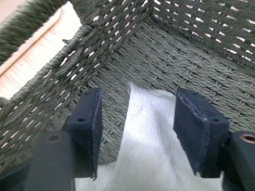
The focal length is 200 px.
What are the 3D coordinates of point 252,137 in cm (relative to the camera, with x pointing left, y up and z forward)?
(-4.3, -1.4, 7.0)

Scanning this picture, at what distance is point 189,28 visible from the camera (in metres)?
0.212

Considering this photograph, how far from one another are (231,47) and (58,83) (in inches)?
6.54

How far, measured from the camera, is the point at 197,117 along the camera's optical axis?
3.15 inches

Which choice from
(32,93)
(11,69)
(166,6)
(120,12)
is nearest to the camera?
(32,93)

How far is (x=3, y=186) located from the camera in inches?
2.41

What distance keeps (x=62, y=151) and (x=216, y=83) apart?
0.171 m

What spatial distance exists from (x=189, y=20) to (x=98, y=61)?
0.101 metres

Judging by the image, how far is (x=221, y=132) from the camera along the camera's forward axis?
73 millimetres

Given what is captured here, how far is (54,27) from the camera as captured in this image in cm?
25.3

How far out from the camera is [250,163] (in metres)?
0.058

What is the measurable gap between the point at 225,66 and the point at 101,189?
0.162 meters

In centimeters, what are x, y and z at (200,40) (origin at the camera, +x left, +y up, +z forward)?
(-7.7, 5.8, 21.3)

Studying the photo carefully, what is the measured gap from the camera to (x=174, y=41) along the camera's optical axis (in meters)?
0.218

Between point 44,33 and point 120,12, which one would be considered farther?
point 44,33

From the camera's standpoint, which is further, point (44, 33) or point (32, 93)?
point (44, 33)

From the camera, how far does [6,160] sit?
180mm

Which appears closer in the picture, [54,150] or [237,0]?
[54,150]

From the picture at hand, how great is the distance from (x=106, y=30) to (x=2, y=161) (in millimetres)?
150

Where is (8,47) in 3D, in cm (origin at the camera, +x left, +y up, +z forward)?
(7.0, 2.8, 11.5)

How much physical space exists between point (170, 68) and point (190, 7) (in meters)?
0.060

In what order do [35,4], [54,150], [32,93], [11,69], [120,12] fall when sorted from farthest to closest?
[11,69] → [120,12] → [32,93] → [35,4] → [54,150]

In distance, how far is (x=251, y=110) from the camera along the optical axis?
18.1 cm
